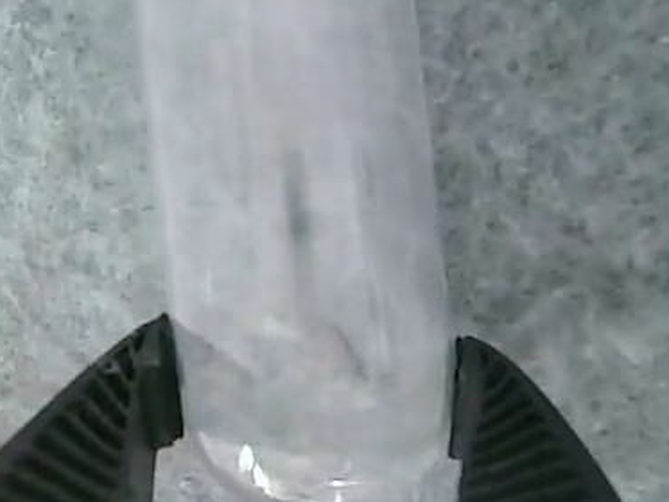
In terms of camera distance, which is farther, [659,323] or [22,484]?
[659,323]

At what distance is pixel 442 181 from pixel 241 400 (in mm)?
54

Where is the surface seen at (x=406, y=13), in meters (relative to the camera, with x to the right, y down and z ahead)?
(0.012, -0.041, 0.139)

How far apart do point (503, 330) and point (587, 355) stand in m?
0.015

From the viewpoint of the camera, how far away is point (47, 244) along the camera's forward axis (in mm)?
209

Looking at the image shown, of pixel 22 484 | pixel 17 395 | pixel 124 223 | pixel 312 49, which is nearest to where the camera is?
pixel 22 484

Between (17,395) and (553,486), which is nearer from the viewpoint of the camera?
(553,486)

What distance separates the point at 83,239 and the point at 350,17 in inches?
4.03

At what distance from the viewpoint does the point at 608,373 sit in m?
0.141

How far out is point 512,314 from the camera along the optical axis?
0.487 ft

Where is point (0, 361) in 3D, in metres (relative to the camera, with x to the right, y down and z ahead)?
(-0.095, 0.031, 0.228)

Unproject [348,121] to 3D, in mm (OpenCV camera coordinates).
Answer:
(2, -21, 132)

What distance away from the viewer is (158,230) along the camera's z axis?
0.617 feet

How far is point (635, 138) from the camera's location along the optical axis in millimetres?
133

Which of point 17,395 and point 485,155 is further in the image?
point 17,395

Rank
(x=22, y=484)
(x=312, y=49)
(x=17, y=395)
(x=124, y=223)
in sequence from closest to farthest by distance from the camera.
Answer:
(x=22, y=484) < (x=312, y=49) < (x=124, y=223) < (x=17, y=395)

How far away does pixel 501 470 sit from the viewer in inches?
4.02

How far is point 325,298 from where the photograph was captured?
0.132 meters

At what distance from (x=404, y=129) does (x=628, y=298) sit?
0.047 meters

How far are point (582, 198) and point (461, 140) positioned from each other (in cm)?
2.3

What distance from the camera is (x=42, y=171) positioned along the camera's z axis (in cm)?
20.6

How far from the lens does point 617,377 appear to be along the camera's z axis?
141mm
